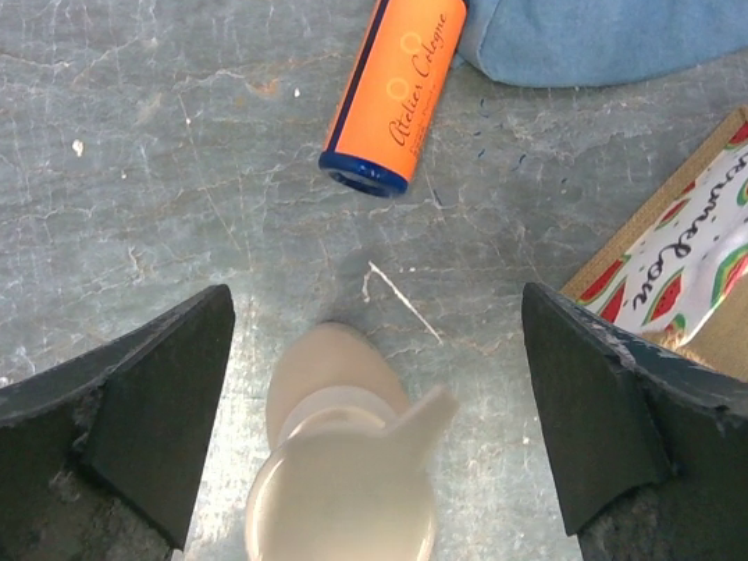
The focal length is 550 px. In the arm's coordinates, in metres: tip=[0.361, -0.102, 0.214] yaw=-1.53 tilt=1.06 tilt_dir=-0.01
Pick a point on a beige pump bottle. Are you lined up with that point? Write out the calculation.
Beige pump bottle: at (339, 492)
Where the gripper would land if lowered vertically: (354, 311)
Gap right in the picture ≈ -0.009 m
Gap up in the picture ≈ -0.050 m
Picture right, in the arm's axes = (cos(yaw), sin(yaw)) = (cos(-1.53), sin(-1.53)) = (0.041, -0.999)
Picture up, in the arm's axes = (-sin(yaw), cos(yaw)) = (0.999, 0.041)
Move = gap right × picture right + gap up × picture up = -0.009 × (0.041, -0.999) + (-0.050) × (0.999, 0.041) = (-0.050, 0.007) m
New position = tip + move = (0.361, -0.102) + (-0.050, 0.007) = (0.311, -0.095) m
Length of the move = √((-0.050)² + 0.007²) = 0.050 m
Lined up (within 0.02 m)? 0.050 ≥ 0.02, so no
